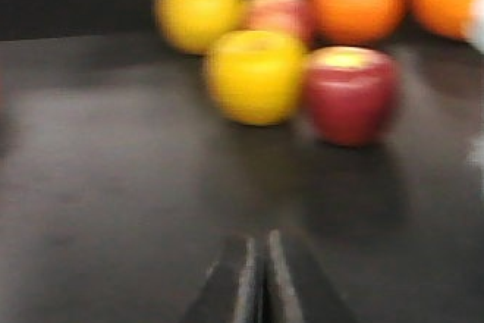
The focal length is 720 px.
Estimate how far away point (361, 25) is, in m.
0.72
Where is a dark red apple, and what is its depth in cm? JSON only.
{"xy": [276, 11], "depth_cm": 69.8}
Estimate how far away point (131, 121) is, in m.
0.64
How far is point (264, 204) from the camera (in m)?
0.53
